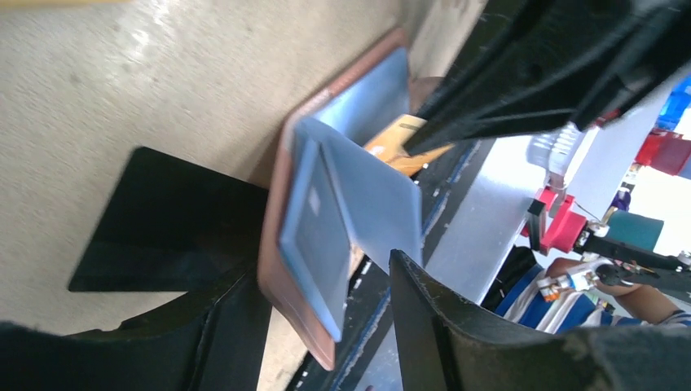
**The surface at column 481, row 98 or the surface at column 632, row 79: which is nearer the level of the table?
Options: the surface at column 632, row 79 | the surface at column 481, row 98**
the surface at column 481, row 98

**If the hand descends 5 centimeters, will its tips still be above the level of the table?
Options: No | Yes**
No

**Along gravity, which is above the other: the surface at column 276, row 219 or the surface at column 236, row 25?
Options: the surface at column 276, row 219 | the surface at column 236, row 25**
the surface at column 276, row 219

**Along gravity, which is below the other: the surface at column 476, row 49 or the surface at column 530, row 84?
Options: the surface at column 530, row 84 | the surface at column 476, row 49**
the surface at column 476, row 49

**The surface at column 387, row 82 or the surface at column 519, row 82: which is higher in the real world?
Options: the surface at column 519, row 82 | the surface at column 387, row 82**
the surface at column 519, row 82

